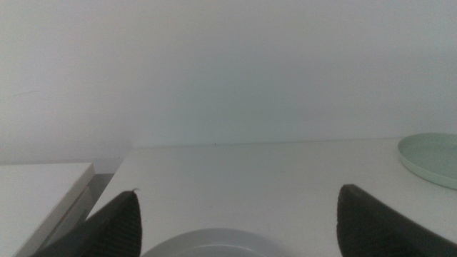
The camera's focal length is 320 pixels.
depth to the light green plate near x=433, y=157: 22.1 in
